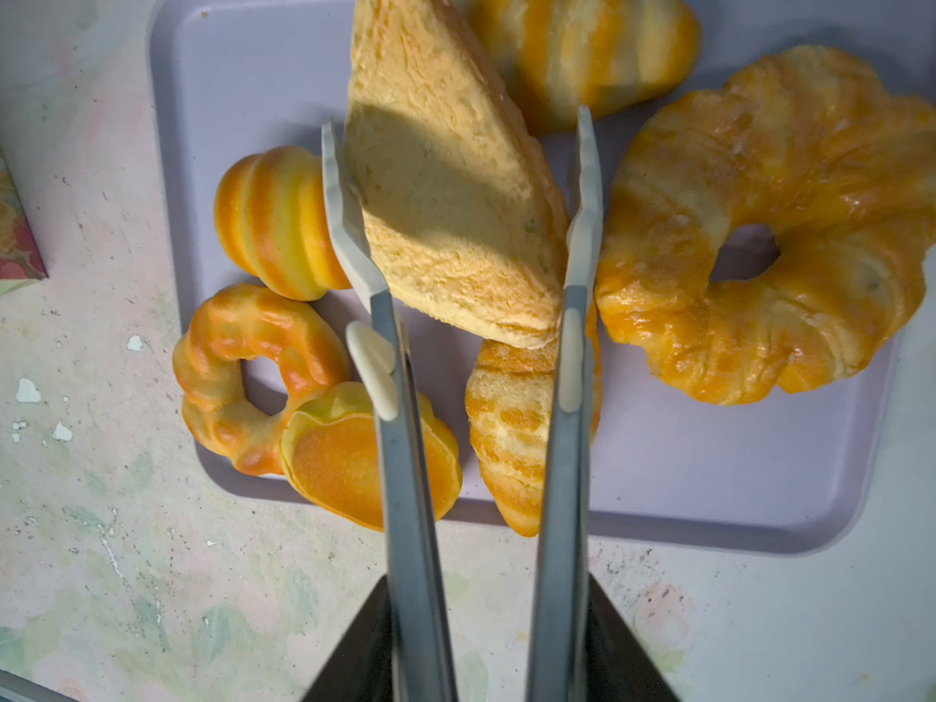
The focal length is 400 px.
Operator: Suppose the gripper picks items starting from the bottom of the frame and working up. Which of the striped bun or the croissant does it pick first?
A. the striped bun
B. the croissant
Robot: B
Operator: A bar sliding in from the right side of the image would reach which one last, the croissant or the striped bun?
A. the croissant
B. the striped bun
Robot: B
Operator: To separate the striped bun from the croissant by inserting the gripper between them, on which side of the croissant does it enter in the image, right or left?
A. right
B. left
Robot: B
